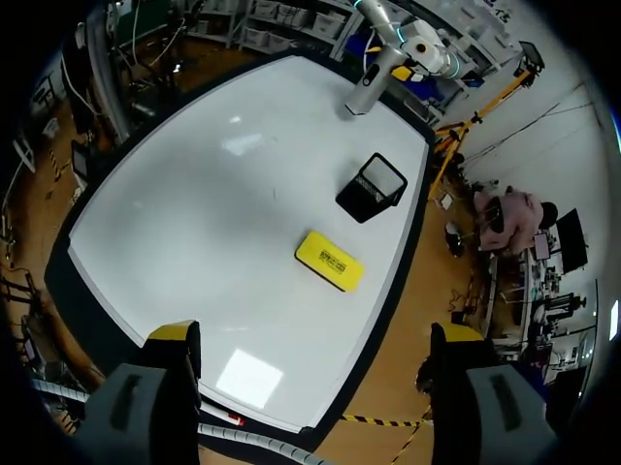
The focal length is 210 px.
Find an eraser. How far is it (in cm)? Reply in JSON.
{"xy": [330, 260], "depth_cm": 31.2}
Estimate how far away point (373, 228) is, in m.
0.39
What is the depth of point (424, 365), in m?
1.19
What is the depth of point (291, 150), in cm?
38.1
